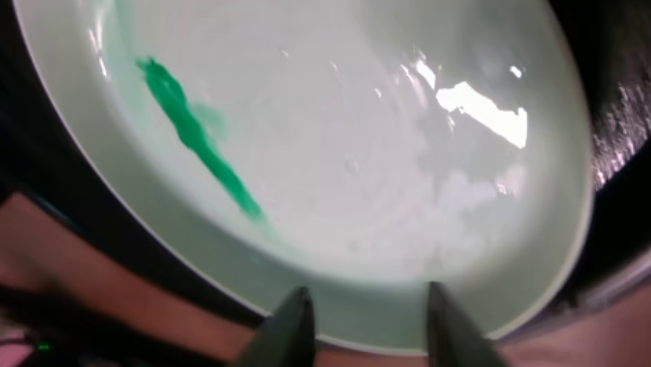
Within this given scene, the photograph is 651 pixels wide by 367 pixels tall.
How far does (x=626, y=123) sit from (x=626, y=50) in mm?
19

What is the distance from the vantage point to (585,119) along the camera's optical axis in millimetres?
103

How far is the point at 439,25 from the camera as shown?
103 millimetres

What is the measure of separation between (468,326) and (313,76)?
0.083 meters

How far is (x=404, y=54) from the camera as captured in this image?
112 mm

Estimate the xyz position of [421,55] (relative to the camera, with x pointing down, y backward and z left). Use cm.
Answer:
(-3.2, -11.0, -2.4)

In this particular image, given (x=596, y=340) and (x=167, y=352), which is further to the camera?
(x=167, y=352)

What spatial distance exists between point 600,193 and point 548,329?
0.066 meters

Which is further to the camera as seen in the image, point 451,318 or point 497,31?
point 497,31

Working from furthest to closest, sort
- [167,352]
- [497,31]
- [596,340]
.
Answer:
1. [167,352]
2. [596,340]
3. [497,31]

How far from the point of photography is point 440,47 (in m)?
0.106

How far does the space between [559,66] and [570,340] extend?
10.9 centimetres

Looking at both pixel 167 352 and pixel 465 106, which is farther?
pixel 167 352

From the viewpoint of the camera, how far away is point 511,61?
0.332 feet

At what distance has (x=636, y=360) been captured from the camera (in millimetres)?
148

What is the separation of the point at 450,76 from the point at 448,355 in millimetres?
69

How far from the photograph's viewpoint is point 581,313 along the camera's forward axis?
0.475ft

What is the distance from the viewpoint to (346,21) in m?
0.114

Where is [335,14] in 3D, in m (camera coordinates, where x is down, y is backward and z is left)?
(-0.044, -0.114, -0.003)

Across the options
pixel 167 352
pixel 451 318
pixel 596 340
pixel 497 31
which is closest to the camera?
pixel 451 318

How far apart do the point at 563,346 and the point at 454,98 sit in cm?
11.0

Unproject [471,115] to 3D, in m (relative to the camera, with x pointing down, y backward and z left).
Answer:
(-0.018, -0.114, -0.038)

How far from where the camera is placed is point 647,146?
101 mm
